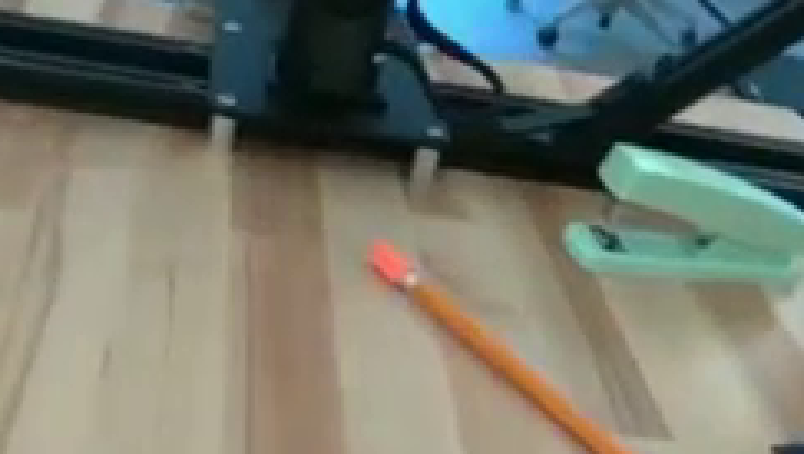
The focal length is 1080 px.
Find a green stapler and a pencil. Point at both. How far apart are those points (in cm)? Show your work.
Green stapler: at (746, 243), depth ≈ 52.1 cm
Pencil: at (388, 260), depth ≈ 47.3 cm
Offset across the image ≈ 17.9 cm
Depth offset = 52.1 - 47.3 = 4.8 cm
Straight-line distance = √(offset across the image² + depth offset²) = √(17.9² + 4.8²) = 18.5 cm
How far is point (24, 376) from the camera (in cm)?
37.0
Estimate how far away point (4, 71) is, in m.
0.538
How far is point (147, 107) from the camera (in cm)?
54.8
